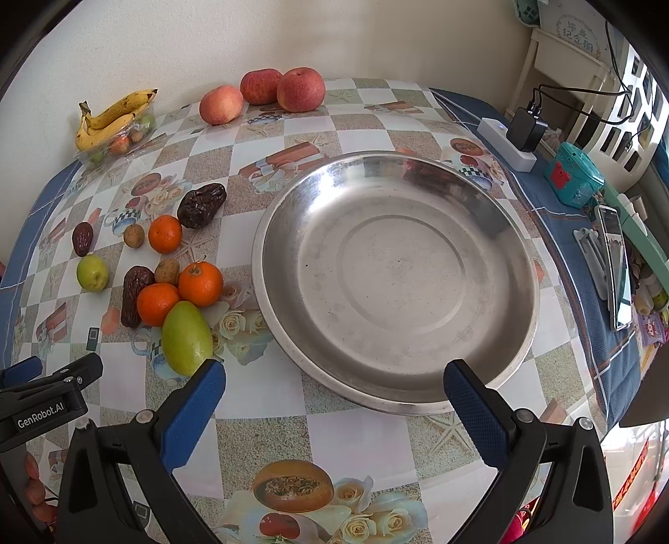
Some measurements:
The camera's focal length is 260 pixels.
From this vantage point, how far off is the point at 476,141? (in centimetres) 29.4
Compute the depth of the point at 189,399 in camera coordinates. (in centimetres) 7.4
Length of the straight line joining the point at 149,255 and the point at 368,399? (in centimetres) 24.4
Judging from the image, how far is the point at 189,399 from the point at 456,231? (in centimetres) 25.0
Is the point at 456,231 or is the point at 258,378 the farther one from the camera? point at 456,231
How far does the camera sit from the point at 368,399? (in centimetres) 13.4
